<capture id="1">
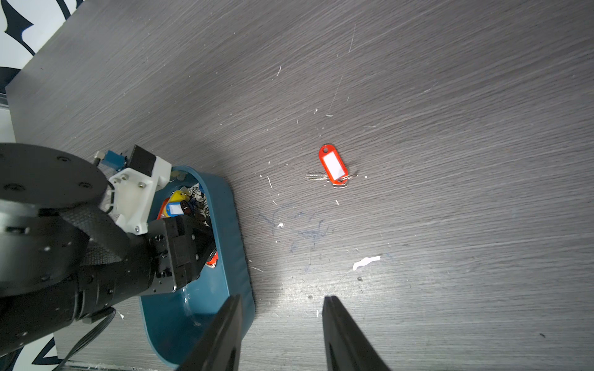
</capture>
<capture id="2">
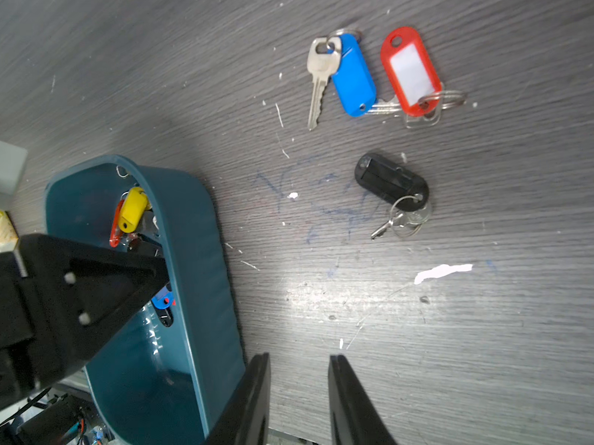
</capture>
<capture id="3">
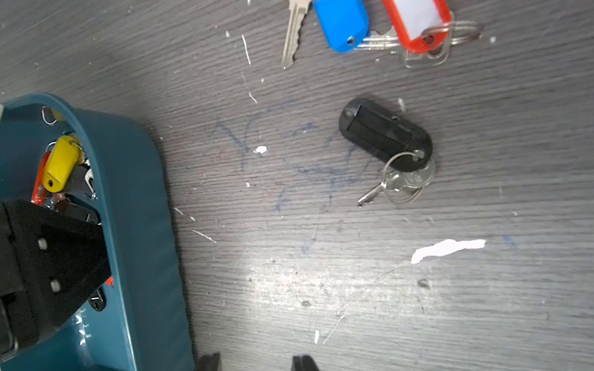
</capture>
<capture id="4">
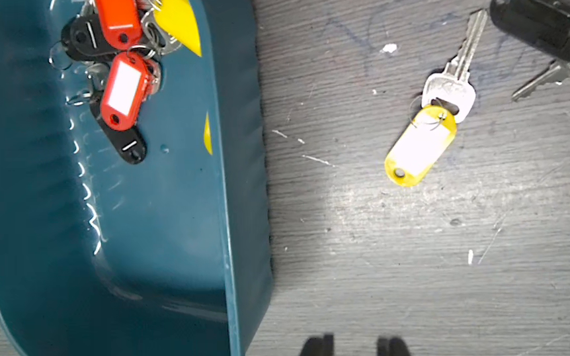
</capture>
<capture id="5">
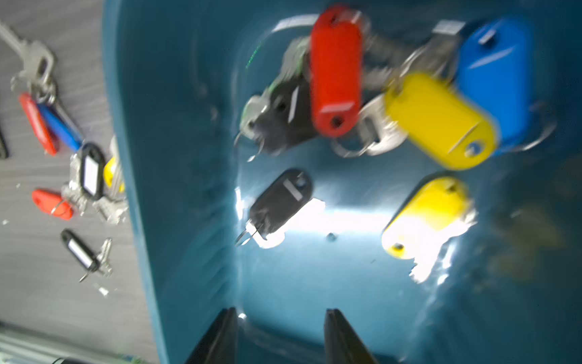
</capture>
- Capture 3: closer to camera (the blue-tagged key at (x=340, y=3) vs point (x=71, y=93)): the blue-tagged key at (x=340, y=3)
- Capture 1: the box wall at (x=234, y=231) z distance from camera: 0.29 m
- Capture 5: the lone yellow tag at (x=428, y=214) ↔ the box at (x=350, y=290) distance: 0.07 m
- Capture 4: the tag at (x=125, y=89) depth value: 0.28 m
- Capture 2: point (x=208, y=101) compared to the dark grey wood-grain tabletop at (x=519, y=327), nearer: the dark grey wood-grain tabletop at (x=519, y=327)
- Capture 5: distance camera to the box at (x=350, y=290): 0.15 m
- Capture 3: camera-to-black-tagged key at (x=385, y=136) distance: 0.17 m
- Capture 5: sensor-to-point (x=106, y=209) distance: 0.20 m
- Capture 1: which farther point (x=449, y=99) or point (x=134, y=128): point (x=134, y=128)
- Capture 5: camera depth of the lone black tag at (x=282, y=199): 0.14 m
